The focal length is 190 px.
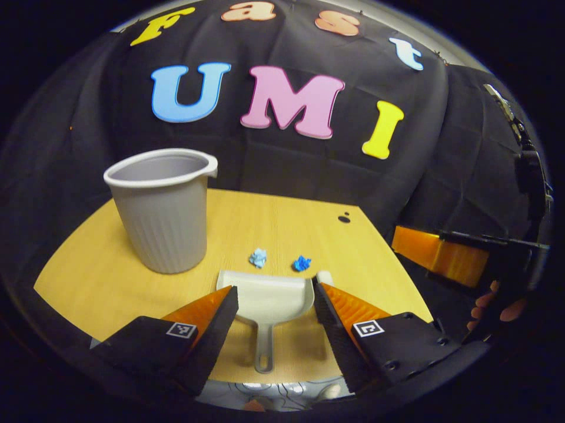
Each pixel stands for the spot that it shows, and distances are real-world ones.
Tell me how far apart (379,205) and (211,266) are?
2.873 feet

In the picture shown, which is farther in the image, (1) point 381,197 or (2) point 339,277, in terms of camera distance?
(1) point 381,197

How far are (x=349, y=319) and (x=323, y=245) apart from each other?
503 mm

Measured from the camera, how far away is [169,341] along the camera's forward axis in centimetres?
5.2

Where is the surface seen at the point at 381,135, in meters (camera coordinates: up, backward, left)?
(0.387, -0.696, -0.448)

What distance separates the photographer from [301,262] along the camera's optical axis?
0.460 m

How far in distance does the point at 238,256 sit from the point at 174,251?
17.7 cm

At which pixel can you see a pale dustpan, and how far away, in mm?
(265, 298), 350 mm

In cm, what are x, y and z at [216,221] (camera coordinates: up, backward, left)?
(-3.5, -57.0, 21.0)

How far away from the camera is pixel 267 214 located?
0.674 metres

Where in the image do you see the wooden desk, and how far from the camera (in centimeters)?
[273, 224], 62.7 centimeters

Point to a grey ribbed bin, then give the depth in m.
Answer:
[162, 208], 0.246 m

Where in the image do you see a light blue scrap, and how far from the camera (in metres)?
(258, 257), 0.441 metres

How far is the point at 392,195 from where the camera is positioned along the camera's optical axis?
882mm

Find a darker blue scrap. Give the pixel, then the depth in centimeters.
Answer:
(302, 262), 45.9 centimeters

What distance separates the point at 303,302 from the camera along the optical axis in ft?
1.169

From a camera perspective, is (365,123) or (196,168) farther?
(365,123)

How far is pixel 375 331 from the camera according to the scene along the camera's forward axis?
0.063 meters

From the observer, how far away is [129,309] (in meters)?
0.228

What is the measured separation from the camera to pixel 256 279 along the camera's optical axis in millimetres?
377

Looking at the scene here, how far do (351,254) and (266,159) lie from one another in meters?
0.523
